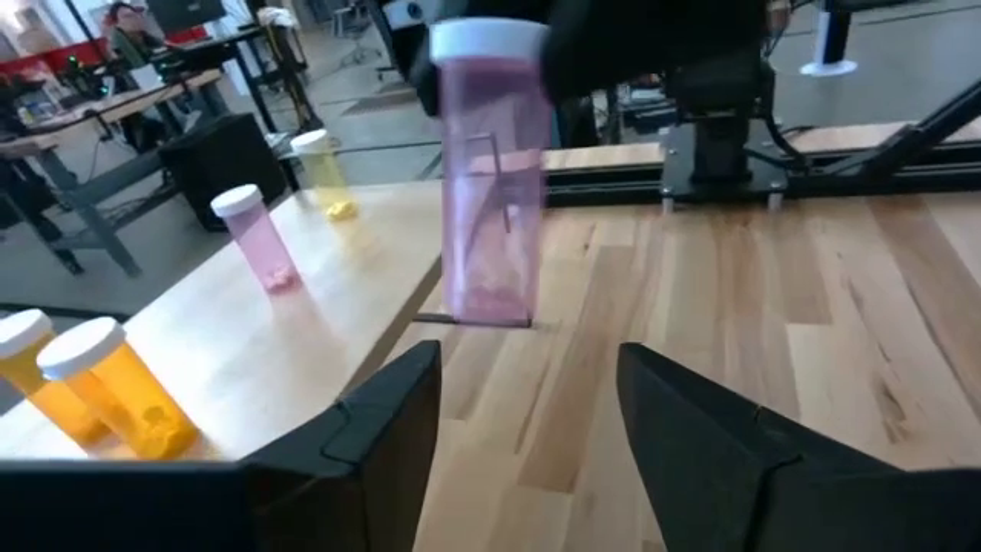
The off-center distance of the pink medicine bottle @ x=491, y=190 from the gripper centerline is one centimetre to the left.
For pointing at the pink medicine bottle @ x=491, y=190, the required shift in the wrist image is up.
